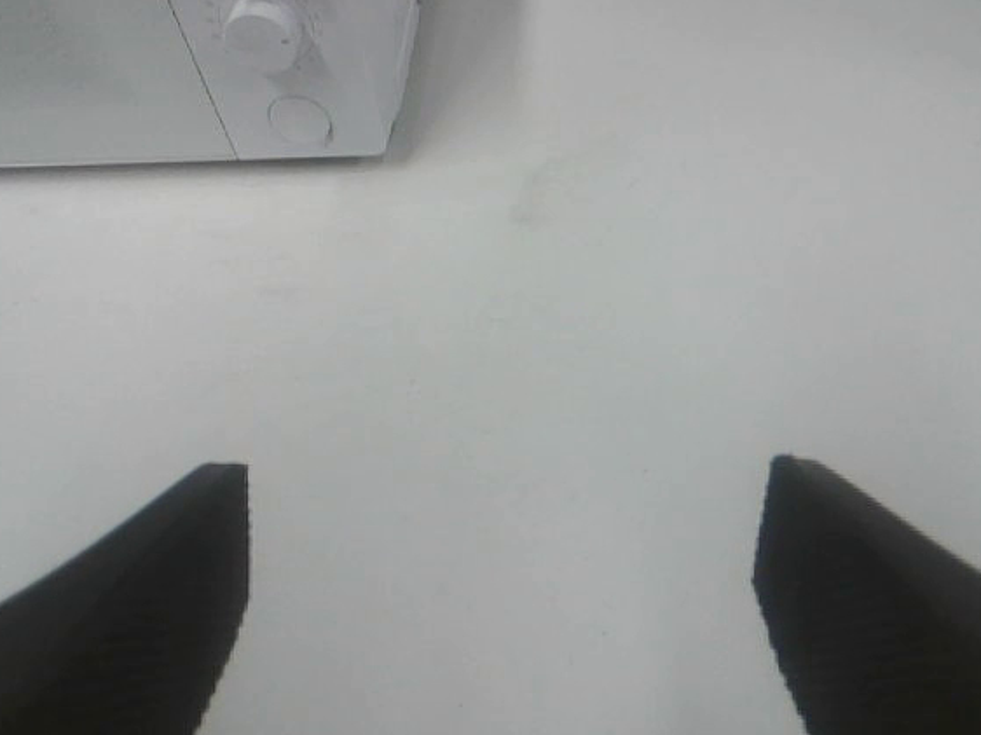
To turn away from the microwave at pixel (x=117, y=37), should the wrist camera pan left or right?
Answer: right
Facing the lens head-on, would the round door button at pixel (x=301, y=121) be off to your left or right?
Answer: right
